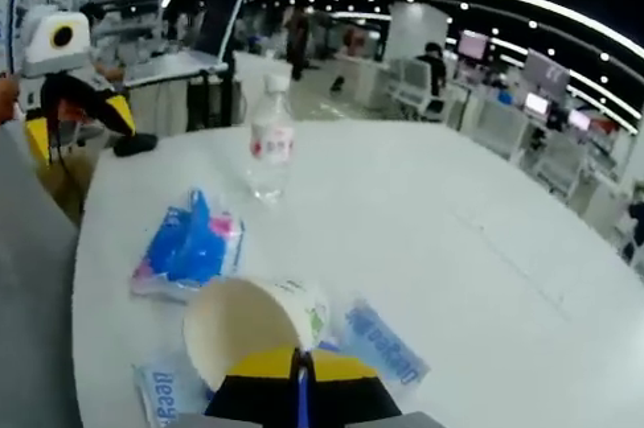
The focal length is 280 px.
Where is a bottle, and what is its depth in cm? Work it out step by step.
Pixel: (273, 132)
Edges: (251, 137), (292, 138)
Apparent size = sqrt((292 - 251)^2 + (138 - 137)^2) = 41 px
Real size ≈ 5.4 cm
Distance = focal length * real size / apparent size = 280 * 5.4 / 41 = 36.9 cm
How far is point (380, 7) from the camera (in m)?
4.050
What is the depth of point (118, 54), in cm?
315.0
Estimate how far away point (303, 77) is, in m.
4.839
